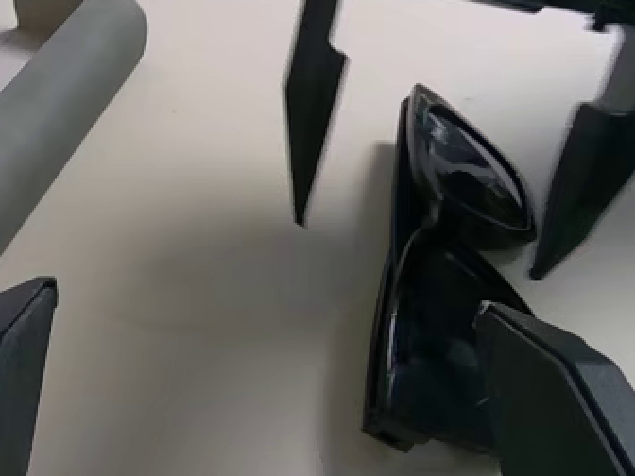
Q: How far is point column 53, row 112 from where the picture was taken?
(1) 23.8 cm
(2) 10.8 cm
A: 1
Q: Find the depth of point column 473, row 269.
(1) 51.3 cm
(2) 23.6 cm
A: 2
Q: Report the depth value at point column 524, row 278.
(1) 25.9 cm
(2) 38.6 cm
(3) 17.3 cm
A: 1
Q: How far is point column 46, row 50 from where the picture was taken?
(1) 25.4 cm
(2) 13.2 cm
A: 1
Q: Depth to point column 594, row 310, please.
(1) 25.5 cm
(2) 110.7 cm
(3) 53.1 cm
(4) 230.9 cm
A: 1
